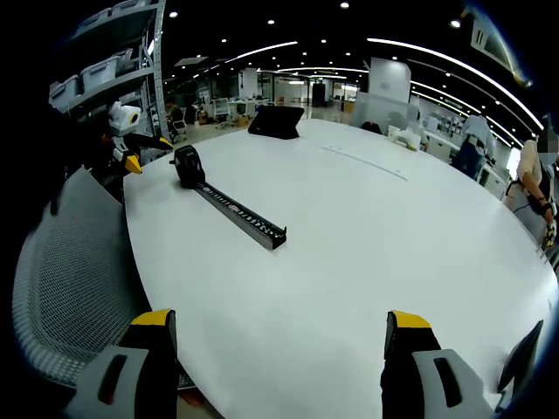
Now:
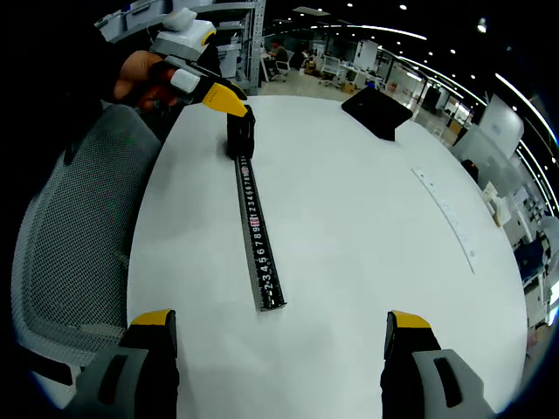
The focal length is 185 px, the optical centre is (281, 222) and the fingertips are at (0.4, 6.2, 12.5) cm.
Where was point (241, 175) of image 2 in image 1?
[205, 193]
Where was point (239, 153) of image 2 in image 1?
[195, 181]
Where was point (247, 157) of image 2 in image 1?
[202, 182]
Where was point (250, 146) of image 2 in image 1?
[201, 175]
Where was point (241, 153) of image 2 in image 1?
[196, 182]
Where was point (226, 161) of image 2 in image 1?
[187, 191]
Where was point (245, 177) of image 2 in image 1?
[209, 191]
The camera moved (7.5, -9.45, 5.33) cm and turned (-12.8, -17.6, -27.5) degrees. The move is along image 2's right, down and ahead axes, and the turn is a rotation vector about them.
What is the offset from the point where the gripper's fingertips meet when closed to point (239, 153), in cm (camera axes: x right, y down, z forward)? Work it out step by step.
Same point in image 1: (195, 181)
Lens distortion: too large to triangulate
Estimated depth: about 29.7 cm
Right of the camera: about -7.2 cm
Down from the camera: about -11.9 cm
Offset = (right, down, depth) - fingertips = (-7.2, -11.9, 29.7) - (0.4, 6.2, 12.5) = (-7.6, -18.1, 17.2) cm
Between the fingers? no
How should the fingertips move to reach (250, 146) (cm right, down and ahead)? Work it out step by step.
Same point in image 1: (201, 175)
Lens distortion: too large to triangulate
Estimated depth: about 29.5 cm
Right of the camera: about -5.4 cm
Down from the camera: about -13.0 cm
Offset = (right, down, depth) - fingertips = (-5.4, -13.0, 29.5) - (0.4, 6.2, 12.5) = (-5.8, -19.2, 17.0) cm
Between the fingers? no
